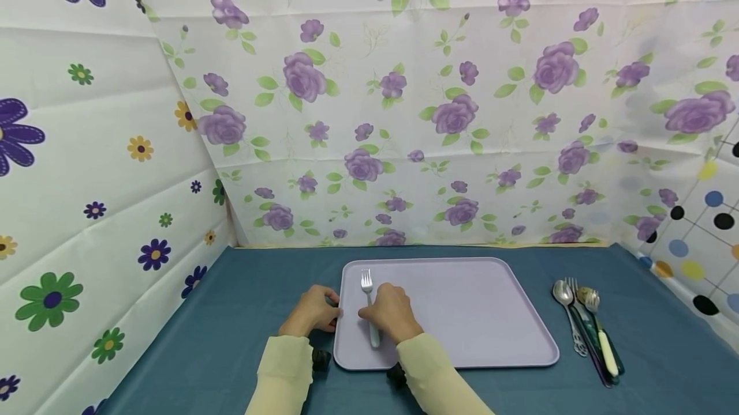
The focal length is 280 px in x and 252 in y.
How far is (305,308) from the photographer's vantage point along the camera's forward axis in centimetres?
44.7

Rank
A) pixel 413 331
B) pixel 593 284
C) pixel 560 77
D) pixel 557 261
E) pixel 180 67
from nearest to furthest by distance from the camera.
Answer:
pixel 413 331, pixel 180 67, pixel 560 77, pixel 593 284, pixel 557 261

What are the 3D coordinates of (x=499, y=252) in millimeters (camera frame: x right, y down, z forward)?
(321, 124, 709)

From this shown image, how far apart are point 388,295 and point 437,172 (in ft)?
1.014

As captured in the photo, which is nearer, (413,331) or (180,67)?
(413,331)

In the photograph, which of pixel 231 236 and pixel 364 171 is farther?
pixel 231 236

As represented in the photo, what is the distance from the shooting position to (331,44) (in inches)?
18.85

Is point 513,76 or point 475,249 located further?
point 475,249

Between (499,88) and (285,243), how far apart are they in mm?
618

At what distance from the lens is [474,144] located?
0.587 metres

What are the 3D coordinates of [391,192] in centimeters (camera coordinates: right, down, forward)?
(4.6, -4.1, 65.2)

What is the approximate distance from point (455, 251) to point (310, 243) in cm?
37.5

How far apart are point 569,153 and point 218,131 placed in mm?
714

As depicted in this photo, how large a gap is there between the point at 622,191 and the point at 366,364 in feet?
2.273

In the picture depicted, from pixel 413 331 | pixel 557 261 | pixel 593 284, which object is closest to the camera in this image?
pixel 413 331

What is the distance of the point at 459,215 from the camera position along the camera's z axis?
69.7 cm

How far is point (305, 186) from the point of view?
638 millimetres

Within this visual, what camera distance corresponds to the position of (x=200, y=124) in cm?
52.2

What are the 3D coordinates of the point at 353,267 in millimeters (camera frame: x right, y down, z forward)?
(-42, 151, 652)

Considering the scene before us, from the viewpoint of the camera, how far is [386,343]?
1.627 feet

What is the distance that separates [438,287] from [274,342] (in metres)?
0.346

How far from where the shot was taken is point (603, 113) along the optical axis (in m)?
0.575

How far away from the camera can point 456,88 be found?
518 millimetres
